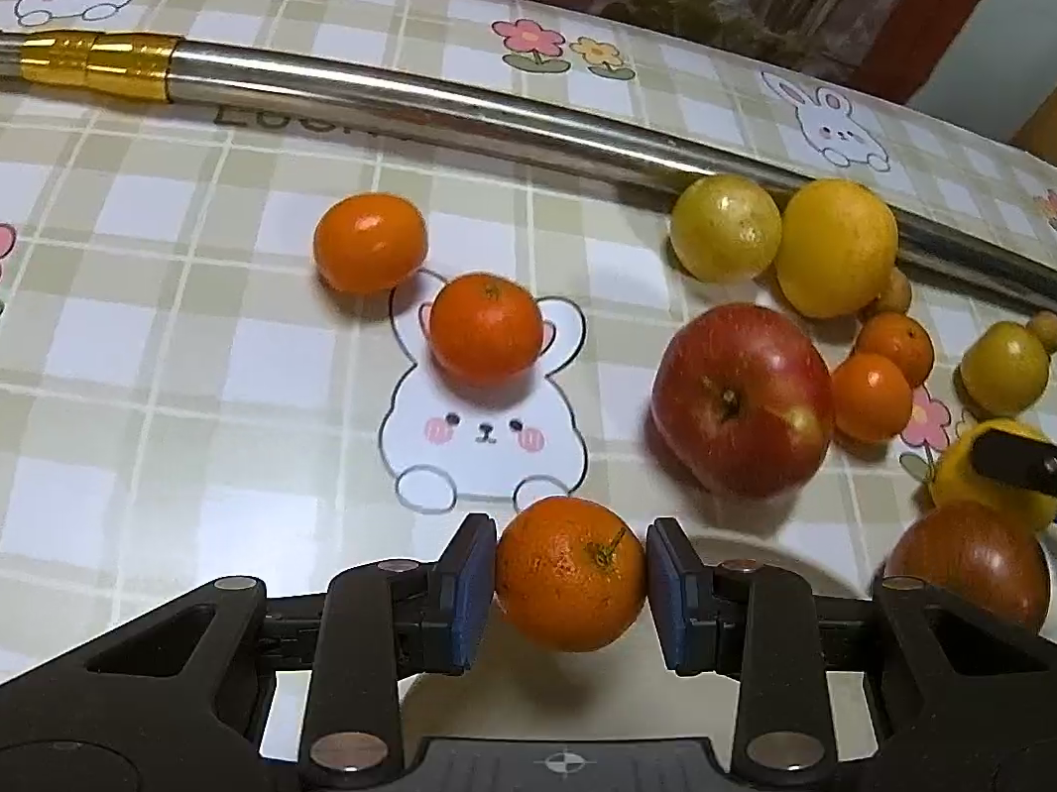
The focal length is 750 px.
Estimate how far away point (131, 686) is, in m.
0.065
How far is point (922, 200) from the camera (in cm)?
41.3
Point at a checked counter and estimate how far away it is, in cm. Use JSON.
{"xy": [85, 382], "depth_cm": 19.9}
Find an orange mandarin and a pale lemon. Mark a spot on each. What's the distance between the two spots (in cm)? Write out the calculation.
Orange mandarin: at (571, 572), depth ≈ 13.3 cm
Pale lemon: at (725, 228), depth ≈ 28.5 cm
Difference in the image plane ≈ 10.8 cm
Depth difference = 28.5 − 13.3 = 15.2 cm
Distance = √(difference in the image plane² + depth difference²) = √(10.8² + 15.2²) = 18.6 cm
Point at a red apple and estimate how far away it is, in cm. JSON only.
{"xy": [743, 398], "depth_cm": 22.4}
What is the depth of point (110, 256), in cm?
22.5
